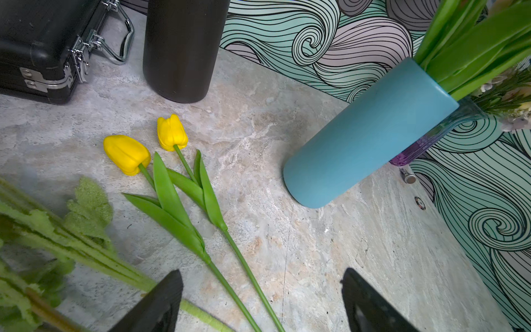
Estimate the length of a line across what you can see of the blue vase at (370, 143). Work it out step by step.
True size ≈ 8.2 cm
Edges: (343, 110), (385, 162)
Size in pixels = √((385 − 343)² + (162 − 110)²) = 67 px
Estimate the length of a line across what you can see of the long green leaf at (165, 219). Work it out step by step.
True size ≈ 9.4 cm
Edges: (136, 196), (205, 251)
Size in pixels = √((205 − 136)² + (251 − 196)²) = 88 px
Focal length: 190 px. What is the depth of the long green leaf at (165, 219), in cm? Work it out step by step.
Depth = focal length × true size / size in pixels = 190 × 9.4 / 88 = 20.3 cm
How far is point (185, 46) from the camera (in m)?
0.244
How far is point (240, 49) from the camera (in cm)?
50.9
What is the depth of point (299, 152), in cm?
31.1
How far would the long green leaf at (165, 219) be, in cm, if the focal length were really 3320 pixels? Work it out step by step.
Depth = focal length × true size / size in pixels = 3320 × 9.4 / 88 = 354.6 cm
